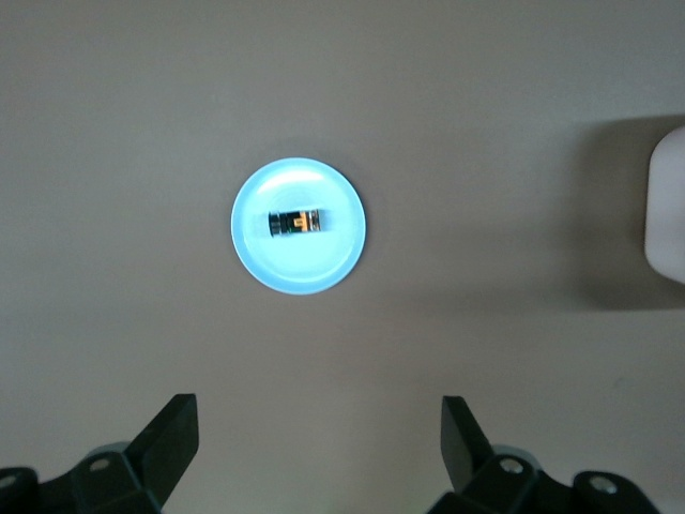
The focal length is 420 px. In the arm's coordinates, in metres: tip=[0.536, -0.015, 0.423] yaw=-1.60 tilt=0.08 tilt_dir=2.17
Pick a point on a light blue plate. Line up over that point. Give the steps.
Light blue plate: at (305, 262)
Going straight down, the gripper lands at: (357, 265)
Gap right in the image ≈ -0.073 m
Gap up in the image ≈ 0.005 m
Image right, in the arm's axes = (cos(yaw), sin(yaw)) = (cos(-1.60), sin(-1.60)) = (-0.029, -1.000)
Image up, in the arm's axes = (-sin(yaw), cos(yaw)) = (1.000, -0.029)
Move = gap right × image right + gap up × image up = -0.073 × (-0.029, -1.000) + 0.005 × (1.000, -0.029) = (0.007, 0.073) m
Goal = tip + move = (0.536, -0.015) + (0.007, 0.073) = (0.543, 0.058) m
Length of the move = √(0.007² + 0.073²) = 0.073 m
Already lined up (within 0.02 m)? 0.073 ≥ 0.02, so no
